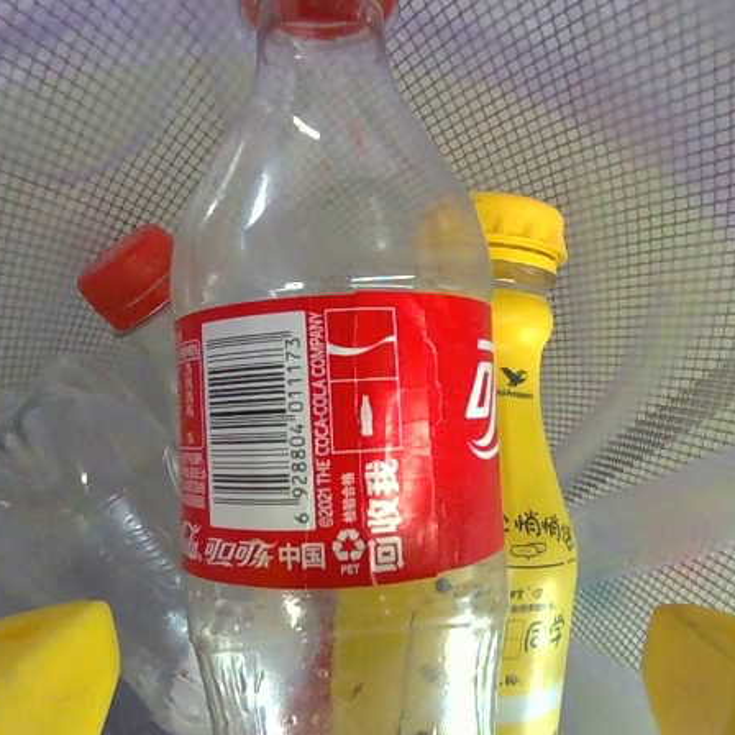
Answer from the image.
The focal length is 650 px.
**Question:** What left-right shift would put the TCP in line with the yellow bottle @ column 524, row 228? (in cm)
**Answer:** right: 3.4 cm

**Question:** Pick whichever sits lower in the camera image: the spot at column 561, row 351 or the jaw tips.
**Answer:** the jaw tips

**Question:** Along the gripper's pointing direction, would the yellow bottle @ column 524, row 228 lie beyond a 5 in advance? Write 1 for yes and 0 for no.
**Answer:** 0

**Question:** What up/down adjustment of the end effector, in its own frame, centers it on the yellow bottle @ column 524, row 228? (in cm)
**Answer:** up: 3.1 cm

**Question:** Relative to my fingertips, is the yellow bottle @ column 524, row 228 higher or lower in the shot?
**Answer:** higher

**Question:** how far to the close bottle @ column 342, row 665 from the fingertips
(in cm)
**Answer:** 1.1 cm

